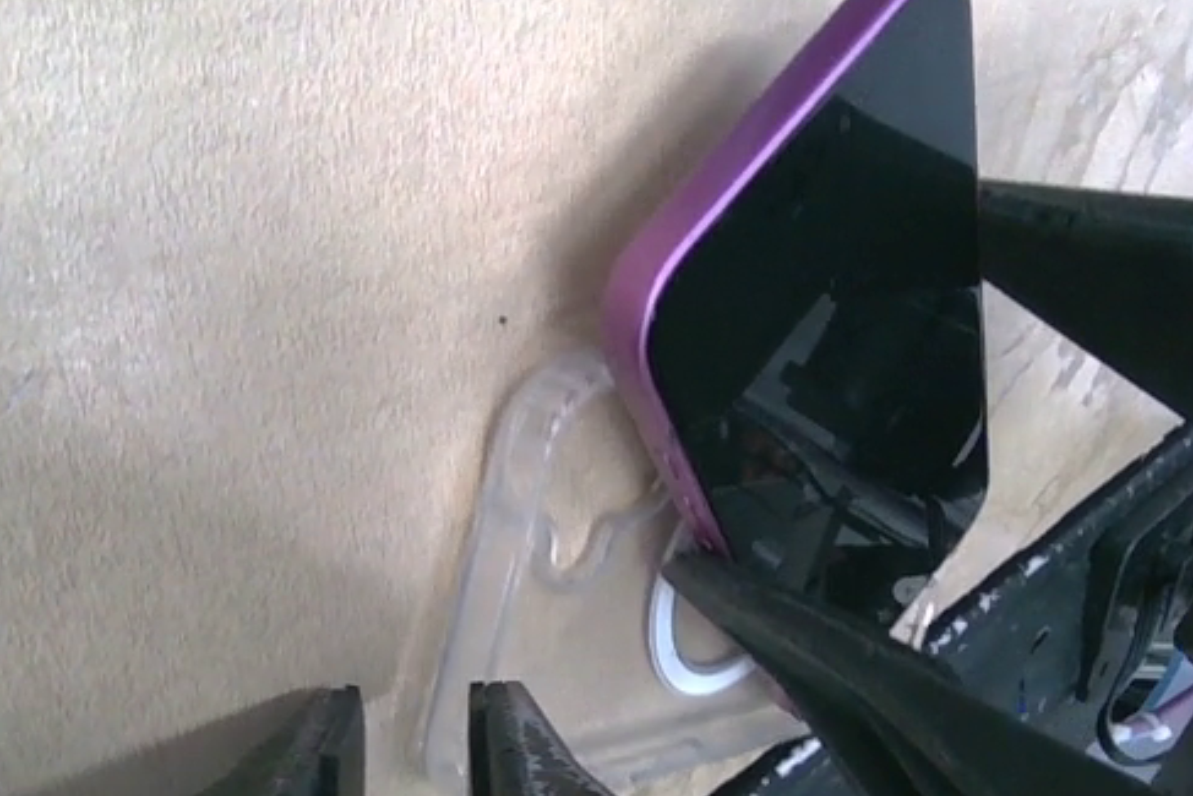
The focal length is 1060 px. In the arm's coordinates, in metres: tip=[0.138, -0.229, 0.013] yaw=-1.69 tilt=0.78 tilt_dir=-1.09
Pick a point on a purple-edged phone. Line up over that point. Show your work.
Purple-edged phone: at (792, 326)
Spot straight below the gripper: (379, 676)
Offset right in the picture ≈ 0.052 m
Offset up in the picture ≈ 0.050 m
Picture right, in the arm's axes = (cos(yaw), sin(yaw)) = (cos(-1.69), sin(-1.69)) = (-0.119, -0.993)
Picture up, in the arm's axes = (-sin(yaw), cos(yaw)) = (0.993, -0.119)
Move = offset right * picture right + offset up * picture up = 0.052 * (-0.119, -0.993) + 0.050 * (0.993, -0.119) = (0.043, -0.058) m
New position = tip + move = (0.138, -0.229) + (0.043, -0.058) = (0.181, -0.287) m
Distance to move = sqrt(0.043^2 + (-0.058)^2) = 0.072 m
Lined up to begin with (within 0.02 m)? 0.072 >= 0.02, so no
